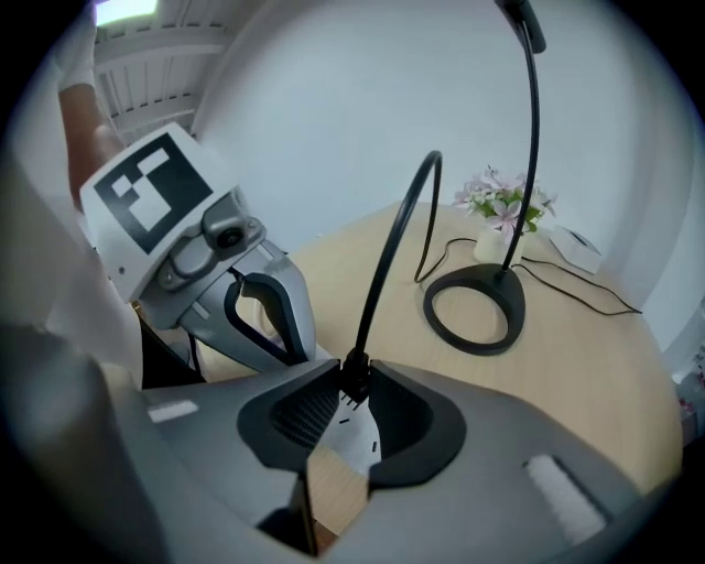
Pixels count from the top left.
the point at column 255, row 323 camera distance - 22.5 centimeters
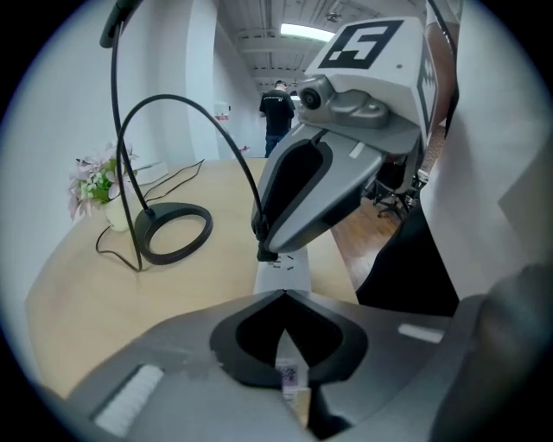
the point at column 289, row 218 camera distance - 10.3 centimeters
